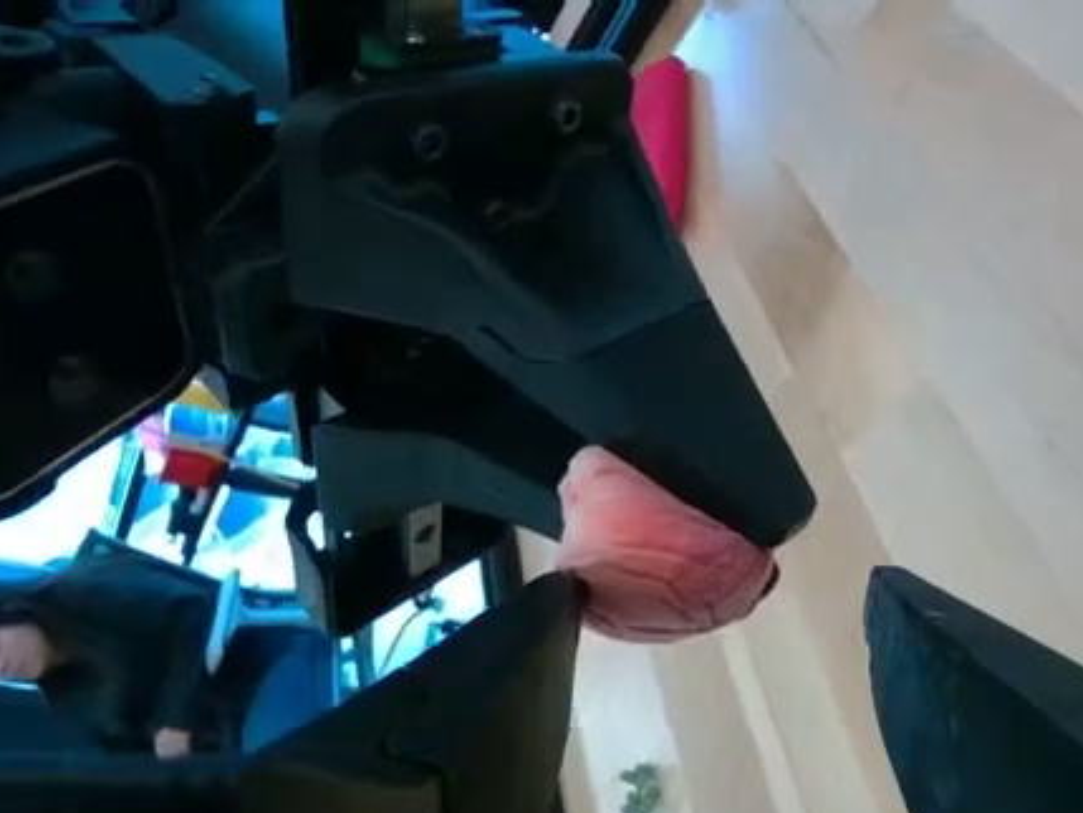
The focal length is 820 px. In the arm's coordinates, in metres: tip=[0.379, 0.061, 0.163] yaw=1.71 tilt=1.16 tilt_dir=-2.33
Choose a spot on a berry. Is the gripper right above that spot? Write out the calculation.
Berry: at (657, 561)
Going straight down, the gripper lands at: (726, 606)
Offset right in the image ≈ -0.004 m
Offset up in the image ≈ 0.006 m
Image right, in the arm's axes = (cos(yaw), sin(yaw)) = (cos(1.71), sin(1.71)) = (-0.139, 0.990)
Image up, in the arm's axes = (-sin(yaw), cos(yaw)) = (-0.990, -0.139)
Move = offset right × image right + offset up × image up = -0.004 × (-0.139, 0.990) + 0.006 × (-0.990, -0.139) = (-0.005, -0.005) m
Target = tip + move = (0.379, 0.061) + (-0.005, -0.005) = (0.374, 0.056) m
Length of the move = √((-0.005)² + (-0.005)²) = 0.007 m
Lined up (within 0.02 m)? 0.007 < 0.02, so yes
